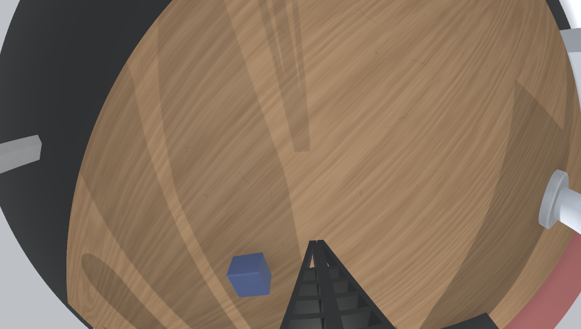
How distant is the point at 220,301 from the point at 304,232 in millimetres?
111

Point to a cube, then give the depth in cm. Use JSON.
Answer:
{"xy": [250, 275], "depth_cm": 12.4}

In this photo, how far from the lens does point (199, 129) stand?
12.4 cm

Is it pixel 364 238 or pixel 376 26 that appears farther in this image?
pixel 364 238

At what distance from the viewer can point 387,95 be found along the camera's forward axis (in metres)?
0.119

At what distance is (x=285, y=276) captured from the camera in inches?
5.98

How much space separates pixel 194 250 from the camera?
0.147 m

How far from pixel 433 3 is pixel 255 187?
0.188m

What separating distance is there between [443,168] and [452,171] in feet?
0.035

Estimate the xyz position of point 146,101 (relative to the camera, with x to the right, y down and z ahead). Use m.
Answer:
(-0.098, -0.043, 0.119)

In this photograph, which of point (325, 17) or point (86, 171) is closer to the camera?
point (325, 17)

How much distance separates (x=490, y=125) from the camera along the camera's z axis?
0.401ft

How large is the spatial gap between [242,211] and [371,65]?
0.410ft

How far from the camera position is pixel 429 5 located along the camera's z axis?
0.101 m

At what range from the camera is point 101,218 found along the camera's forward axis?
142 mm

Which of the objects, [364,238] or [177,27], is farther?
[364,238]

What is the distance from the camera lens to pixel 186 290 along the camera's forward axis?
6.26 inches

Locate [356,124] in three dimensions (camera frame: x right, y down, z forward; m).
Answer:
(0.040, -0.024, 0.124)
